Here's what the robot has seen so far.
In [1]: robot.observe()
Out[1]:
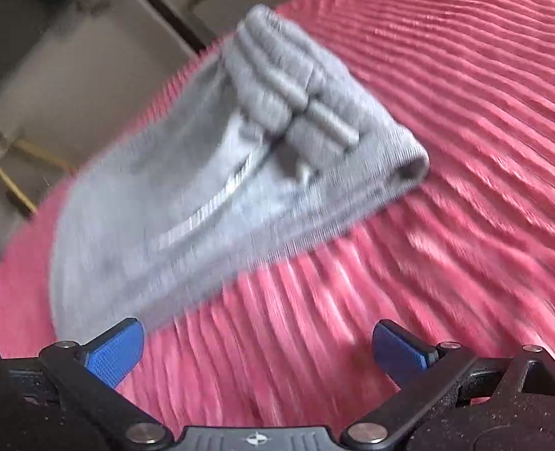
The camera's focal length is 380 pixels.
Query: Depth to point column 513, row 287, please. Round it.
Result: 14 cm
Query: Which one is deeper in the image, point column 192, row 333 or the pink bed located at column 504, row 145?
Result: Point column 192, row 333
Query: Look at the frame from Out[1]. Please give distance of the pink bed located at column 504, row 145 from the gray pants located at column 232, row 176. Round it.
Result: 16 cm
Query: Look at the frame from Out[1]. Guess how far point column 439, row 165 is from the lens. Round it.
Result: 21 cm
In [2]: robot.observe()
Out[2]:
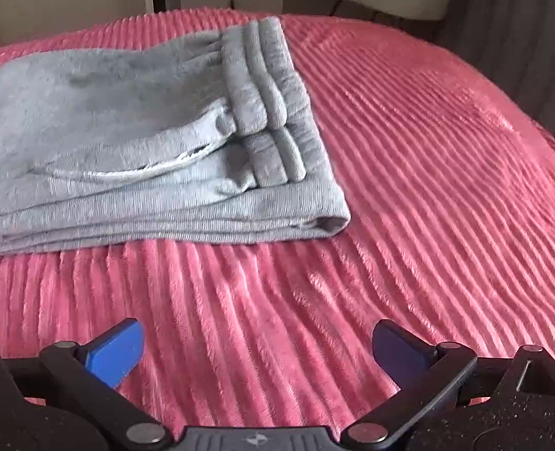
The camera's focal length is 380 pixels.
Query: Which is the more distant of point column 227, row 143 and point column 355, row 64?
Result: Point column 355, row 64
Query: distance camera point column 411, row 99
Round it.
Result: 41 cm
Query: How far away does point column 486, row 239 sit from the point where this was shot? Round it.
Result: 27 cm
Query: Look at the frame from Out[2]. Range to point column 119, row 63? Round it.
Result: 28 cm
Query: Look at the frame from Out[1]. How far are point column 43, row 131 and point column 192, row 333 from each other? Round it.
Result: 224 cm
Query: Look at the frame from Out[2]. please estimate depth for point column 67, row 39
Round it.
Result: 52 cm
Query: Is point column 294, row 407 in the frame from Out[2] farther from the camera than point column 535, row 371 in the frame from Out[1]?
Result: Yes
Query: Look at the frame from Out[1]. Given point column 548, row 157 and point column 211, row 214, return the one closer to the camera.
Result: Point column 548, row 157
